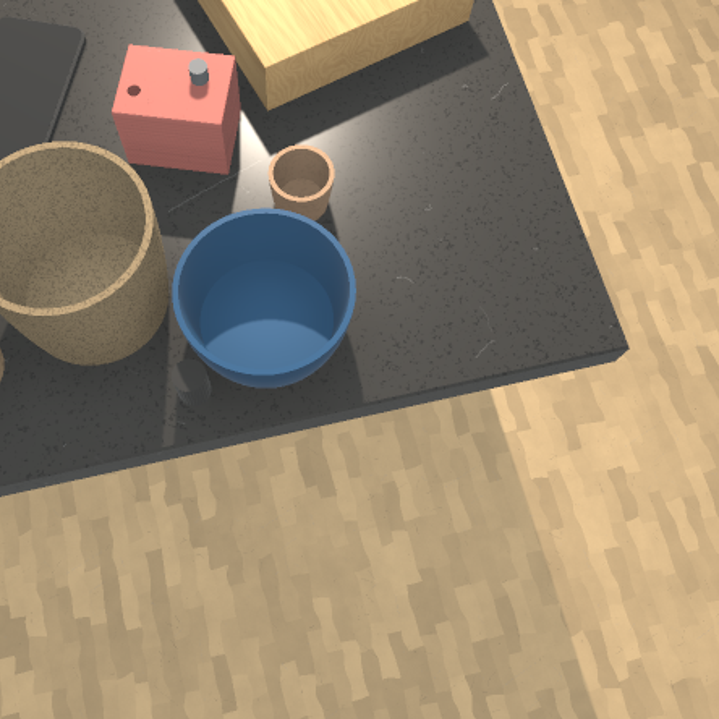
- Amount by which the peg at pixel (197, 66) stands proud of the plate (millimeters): 12
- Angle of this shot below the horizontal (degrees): 69
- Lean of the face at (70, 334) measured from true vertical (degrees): 2
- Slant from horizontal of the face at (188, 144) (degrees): 90
